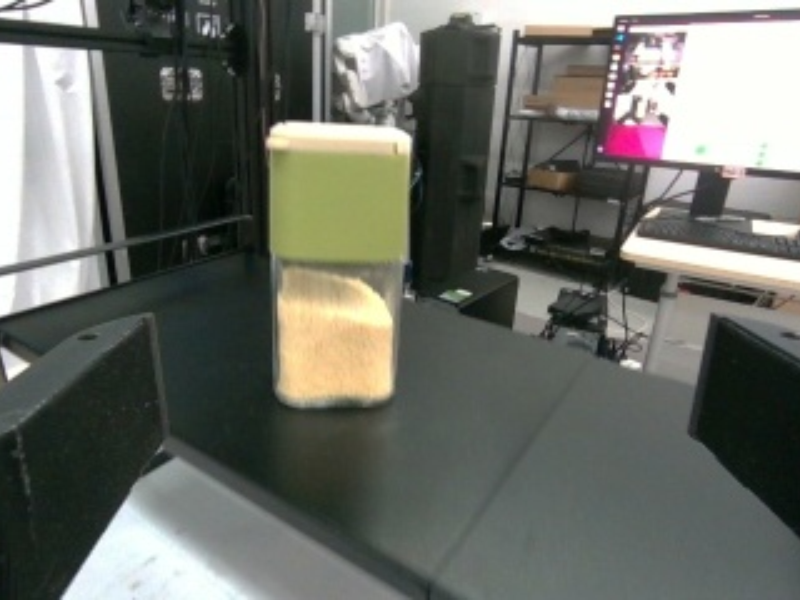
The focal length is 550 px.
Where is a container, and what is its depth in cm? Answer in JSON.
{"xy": [338, 163], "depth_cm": 21.7}
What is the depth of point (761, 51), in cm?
122.4
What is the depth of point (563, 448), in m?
0.239
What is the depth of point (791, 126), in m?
1.234
